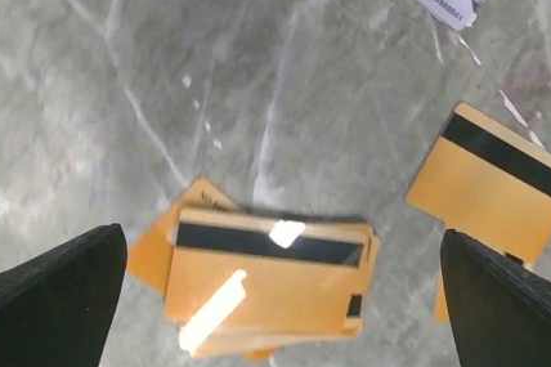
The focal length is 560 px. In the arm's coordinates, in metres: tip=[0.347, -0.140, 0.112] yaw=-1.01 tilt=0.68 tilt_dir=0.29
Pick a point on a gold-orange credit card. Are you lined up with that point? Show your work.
Gold-orange credit card: at (492, 186)
Where the gripper would land if lowered straight down: (243, 163)
Offset right in the picture ≈ 0.123 m
Offset up in the picture ≈ -0.016 m
Picture right, in the arm's axes = (cos(yaw), sin(yaw)) = (cos(-1.01), sin(-1.01)) = (0.532, -0.847)
Picture up, in the arm's axes = (-sin(yaw), cos(yaw)) = (0.847, 0.532)
Move = offset right · picture right + offset up · picture up = 0.123 · (0.532, -0.847) + (-0.016) · (0.847, 0.532) = (0.052, -0.113) m
Target = tip + move = (0.347, -0.140) + (0.052, -0.113) = (0.399, -0.253) m
Length of the move = √(0.052² + (-0.113)²) = 0.124 m
Lined up (within 0.02 m)? 0.124 ≥ 0.02, so no
